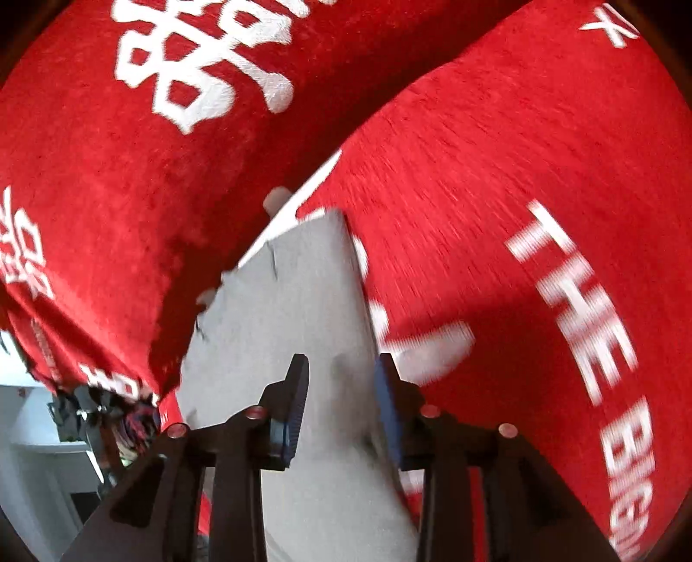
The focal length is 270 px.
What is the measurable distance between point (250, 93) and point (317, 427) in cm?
25.9

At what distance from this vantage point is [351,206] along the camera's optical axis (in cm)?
19.7

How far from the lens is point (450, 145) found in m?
0.150

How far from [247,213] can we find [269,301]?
99 millimetres

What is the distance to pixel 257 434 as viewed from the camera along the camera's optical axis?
7.3 centimetres

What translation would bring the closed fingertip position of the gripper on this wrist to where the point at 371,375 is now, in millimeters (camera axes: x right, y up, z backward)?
(18, -14, -29)

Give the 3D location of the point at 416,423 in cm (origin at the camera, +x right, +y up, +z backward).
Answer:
(2.4, -4.2, -7.6)

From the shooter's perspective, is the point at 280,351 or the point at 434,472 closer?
the point at 434,472

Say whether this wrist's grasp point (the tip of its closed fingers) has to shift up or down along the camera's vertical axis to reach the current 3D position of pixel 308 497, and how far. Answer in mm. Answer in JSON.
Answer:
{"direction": "down", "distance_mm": 135}

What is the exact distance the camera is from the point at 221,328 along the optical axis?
318 millimetres

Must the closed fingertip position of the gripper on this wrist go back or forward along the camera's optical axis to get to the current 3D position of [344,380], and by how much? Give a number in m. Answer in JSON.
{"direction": "forward", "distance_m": 0.042}

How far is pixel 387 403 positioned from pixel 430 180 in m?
0.138

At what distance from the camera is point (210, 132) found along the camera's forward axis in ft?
0.545

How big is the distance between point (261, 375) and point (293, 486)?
4.34 inches

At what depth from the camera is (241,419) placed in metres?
0.075

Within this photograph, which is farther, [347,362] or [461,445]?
[347,362]

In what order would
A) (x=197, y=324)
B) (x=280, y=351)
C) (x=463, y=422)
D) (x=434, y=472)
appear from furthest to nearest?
(x=197, y=324)
(x=280, y=351)
(x=463, y=422)
(x=434, y=472)

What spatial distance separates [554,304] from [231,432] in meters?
0.146

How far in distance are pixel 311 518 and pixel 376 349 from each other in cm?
17.0

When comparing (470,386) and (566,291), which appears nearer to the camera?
(566,291)

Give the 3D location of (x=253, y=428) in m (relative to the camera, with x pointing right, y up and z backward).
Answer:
(-0.027, -0.042, -0.072)

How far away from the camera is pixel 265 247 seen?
0.258 metres

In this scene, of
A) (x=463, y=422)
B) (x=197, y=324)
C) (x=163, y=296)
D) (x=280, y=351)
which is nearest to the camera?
(x=463, y=422)

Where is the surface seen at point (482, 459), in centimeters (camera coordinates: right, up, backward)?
(4.5, -5.2, -6.3)

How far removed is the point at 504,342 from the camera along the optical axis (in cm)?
11.5

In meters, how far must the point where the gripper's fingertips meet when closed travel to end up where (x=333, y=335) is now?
0.055

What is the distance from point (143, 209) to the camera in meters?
0.198
